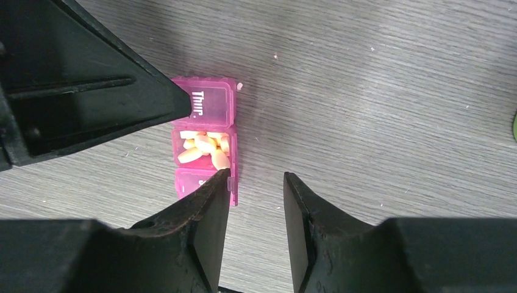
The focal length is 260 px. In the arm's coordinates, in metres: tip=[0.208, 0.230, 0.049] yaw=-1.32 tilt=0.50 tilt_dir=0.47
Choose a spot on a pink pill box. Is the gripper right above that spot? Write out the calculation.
Pink pill box: pixel (212, 91)
Where the gripper would land: (262, 150)
Gap right in the picture: about -0.026 m
Gap up in the picture: about 0.045 m
Picture right, in the arm's axes = (cos(yaw), sin(yaw)) = (cos(-1.32), sin(-1.32)) = (0.248, -0.969)
Picture up, in the arm's axes = (-sin(yaw), cos(yaw)) = (0.969, 0.248)
Move = gap right * picture right + gap up * picture up = -0.026 * (0.248, -0.969) + 0.045 * (0.969, 0.248) = (0.037, 0.036) m
Target = tip + move = (0.208, 0.230) + (0.037, 0.036) = (0.245, 0.266) m
Distance to move = sqrt(0.037^2 + 0.036^2) = 0.052 m
Lined up (within 0.02 m)? 0.052 >= 0.02, so no
